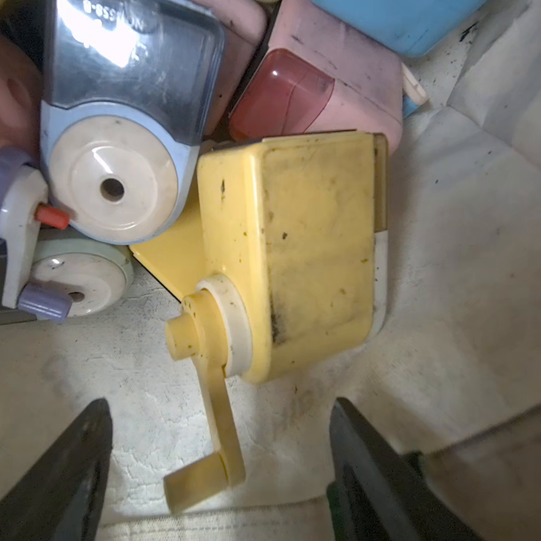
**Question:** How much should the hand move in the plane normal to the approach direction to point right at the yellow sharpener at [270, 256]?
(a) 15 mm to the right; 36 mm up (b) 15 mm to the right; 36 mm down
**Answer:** a

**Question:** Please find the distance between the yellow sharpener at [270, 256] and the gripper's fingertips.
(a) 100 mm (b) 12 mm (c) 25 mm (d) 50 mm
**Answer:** d

